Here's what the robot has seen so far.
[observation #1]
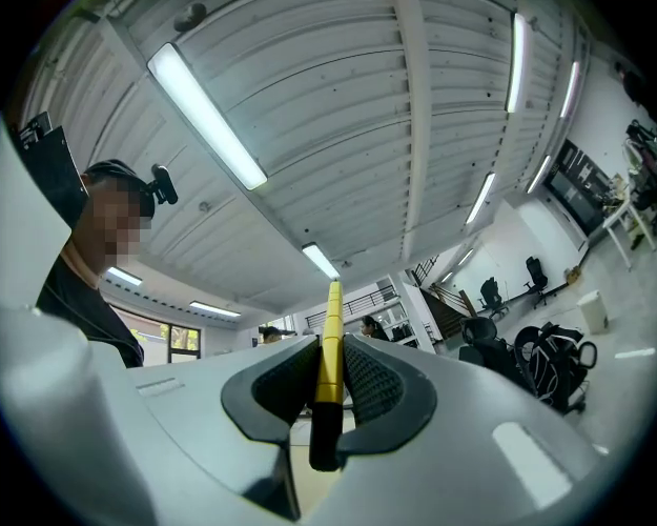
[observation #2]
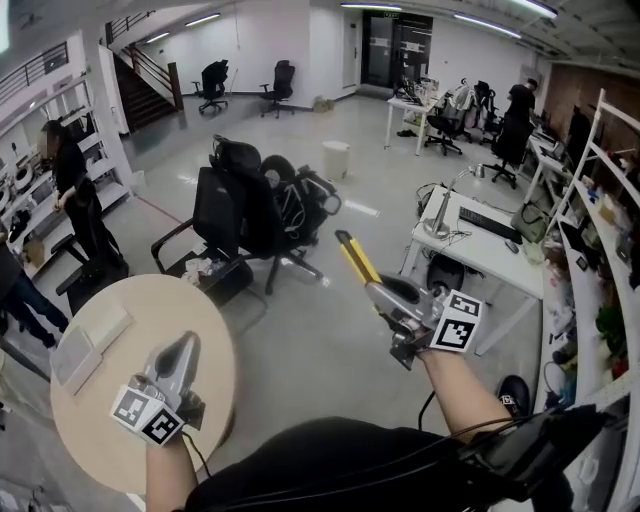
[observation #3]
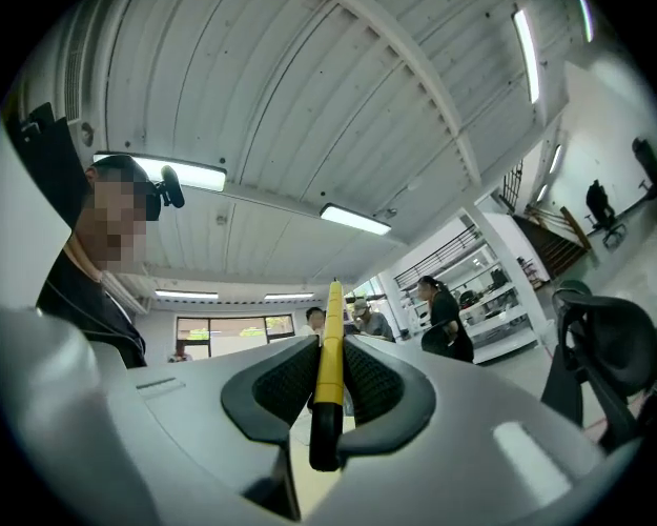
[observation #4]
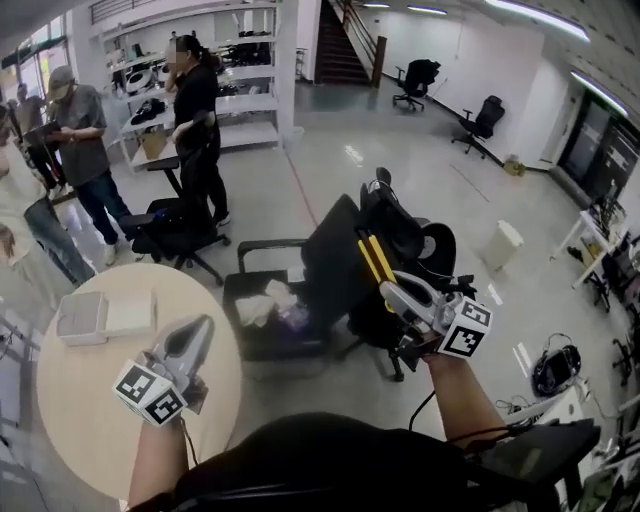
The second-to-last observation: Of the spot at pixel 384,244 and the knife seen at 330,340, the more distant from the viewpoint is the spot at pixel 384,244.
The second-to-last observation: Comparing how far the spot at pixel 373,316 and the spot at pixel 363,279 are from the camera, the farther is the spot at pixel 363,279.
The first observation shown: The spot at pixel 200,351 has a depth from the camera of 3.47 m.
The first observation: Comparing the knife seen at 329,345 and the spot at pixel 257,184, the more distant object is the spot at pixel 257,184.
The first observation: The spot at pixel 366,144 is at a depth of 1.37 m.
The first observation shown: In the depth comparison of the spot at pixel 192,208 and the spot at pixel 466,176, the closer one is the spot at pixel 192,208.
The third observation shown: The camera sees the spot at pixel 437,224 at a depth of 2.77 m.
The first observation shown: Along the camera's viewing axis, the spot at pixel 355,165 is 1.56 m out.
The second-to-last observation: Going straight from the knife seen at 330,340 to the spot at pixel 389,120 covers 1.91 m.
